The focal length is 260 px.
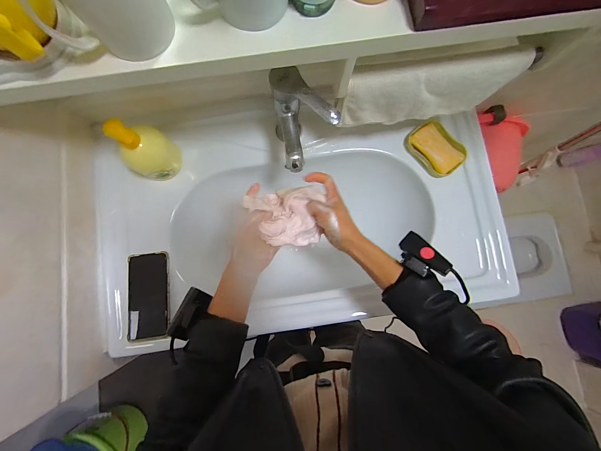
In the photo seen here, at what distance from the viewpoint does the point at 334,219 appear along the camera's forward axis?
0.379 metres

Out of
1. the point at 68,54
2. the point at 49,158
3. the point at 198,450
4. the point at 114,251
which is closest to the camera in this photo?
the point at 198,450

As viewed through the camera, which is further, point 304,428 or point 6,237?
point 6,237

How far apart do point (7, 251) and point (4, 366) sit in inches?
5.79

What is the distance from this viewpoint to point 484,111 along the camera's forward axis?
73.8cm

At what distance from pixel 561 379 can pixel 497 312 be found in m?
0.372

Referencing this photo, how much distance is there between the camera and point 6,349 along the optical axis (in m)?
0.339

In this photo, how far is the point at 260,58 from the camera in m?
0.287

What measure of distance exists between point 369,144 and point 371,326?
42.4 centimetres

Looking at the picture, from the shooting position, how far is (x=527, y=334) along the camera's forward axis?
53.20 inches

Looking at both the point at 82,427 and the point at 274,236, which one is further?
the point at 82,427

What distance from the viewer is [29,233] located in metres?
0.386

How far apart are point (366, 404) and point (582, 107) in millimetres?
1113

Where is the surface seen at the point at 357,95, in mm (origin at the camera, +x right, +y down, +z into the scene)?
(82, -186, 376)

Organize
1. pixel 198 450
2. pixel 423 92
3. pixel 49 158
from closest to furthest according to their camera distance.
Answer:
pixel 198 450 < pixel 423 92 < pixel 49 158

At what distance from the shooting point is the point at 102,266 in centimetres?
51.1

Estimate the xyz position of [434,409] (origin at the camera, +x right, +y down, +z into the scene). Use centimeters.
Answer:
(11.8, 16.2, 23.1)

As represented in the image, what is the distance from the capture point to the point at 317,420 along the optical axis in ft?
0.900

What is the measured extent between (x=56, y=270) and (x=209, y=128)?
0.370 m

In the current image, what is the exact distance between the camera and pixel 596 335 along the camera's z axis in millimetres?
1104

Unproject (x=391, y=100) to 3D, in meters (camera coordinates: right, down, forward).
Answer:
(0.138, -0.190, 0.400)

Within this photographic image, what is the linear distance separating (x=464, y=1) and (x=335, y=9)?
5.52 inches
